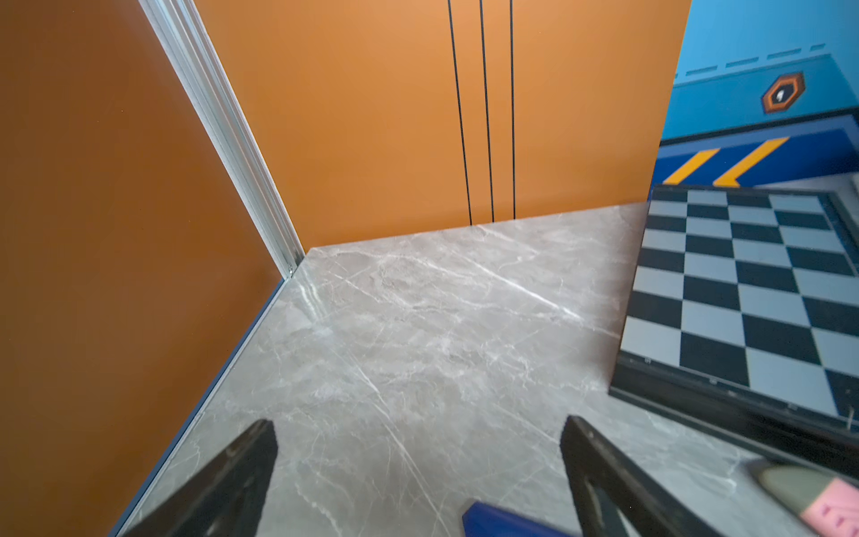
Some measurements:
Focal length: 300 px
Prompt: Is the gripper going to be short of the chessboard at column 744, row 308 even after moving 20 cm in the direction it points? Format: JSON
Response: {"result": false}

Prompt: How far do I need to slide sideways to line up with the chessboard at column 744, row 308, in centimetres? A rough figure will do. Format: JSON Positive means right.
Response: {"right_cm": 26}

